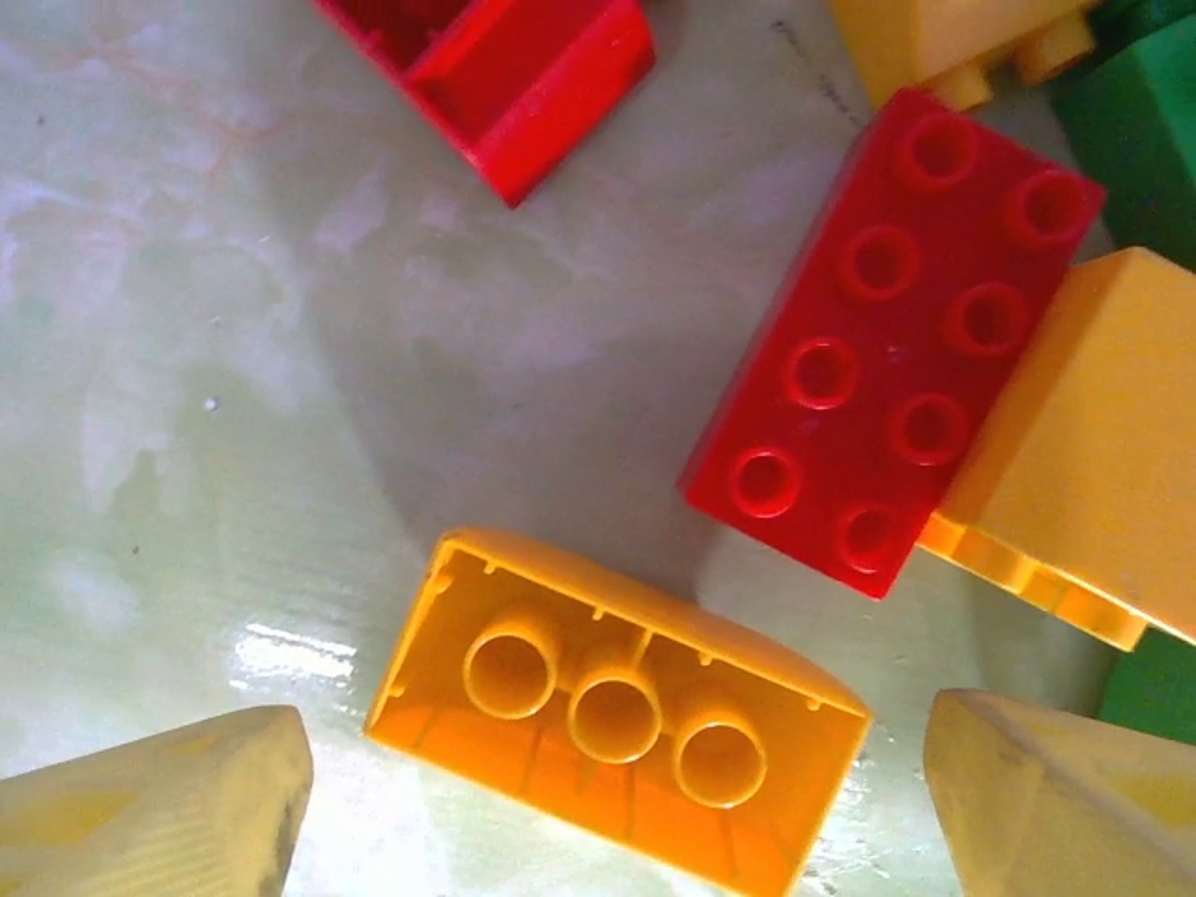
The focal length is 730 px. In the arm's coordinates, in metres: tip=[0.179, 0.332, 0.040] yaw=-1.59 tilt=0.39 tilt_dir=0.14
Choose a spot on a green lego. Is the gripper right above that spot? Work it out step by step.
Green lego: at (1127, 113)
Where the gripper would land: (621, 702)
Offset right in the picture ≈ 0.072 m
Offset up in the picture ≈ 0.081 m
Picture right, in the arm's axes = (cos(yaw), sin(yaw)) = (cos(-1.59), sin(-1.59)) = (-0.019, -1.000)
Picture up, in the arm's axes = (-sin(yaw), cos(yaw)) = (1.000, -0.019)
Move = offset right * picture right + offset up * picture up = 0.072 * (-0.019, -1.000) + 0.081 * (1.000, -0.019) = (0.080, -0.074) m
Goal = tip + move = (0.179, 0.332) + (0.080, -0.074) = (0.259, 0.258) m
Distance to move = sqrt(0.080^2 + (-0.074)^2) = 0.109 m
Lined up (within 0.02 m)? 0.109 >= 0.02, so no
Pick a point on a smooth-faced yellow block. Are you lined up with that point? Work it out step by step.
Smooth-faced yellow block: at (940, 45)
Where the gripper would land: (621, 702)
Offset right in the picture ≈ 0.045 m
Offset up in the picture ≈ 0.089 m
Picture right, in the arm's axes = (cos(yaw), sin(yaw)) = (cos(-1.59), sin(-1.59)) = (-0.019, -1.000)
Picture up, in the arm's axes = (-sin(yaw), cos(yaw)) = (1.000, -0.019)
Move = offset right * picture right + offset up * picture up = 0.045 * (-0.019, -1.000) + 0.089 * (1.000, -0.019) = (0.088, -0.047) m
Goal = tip + move = (0.179, 0.332) + (0.088, -0.047) = (0.267, 0.285) m
Distance to move = sqrt(0.088^2 + (-0.047)^2) = 0.100 m
Lined up (within 0.02 m)? 0.100 >= 0.02, so no
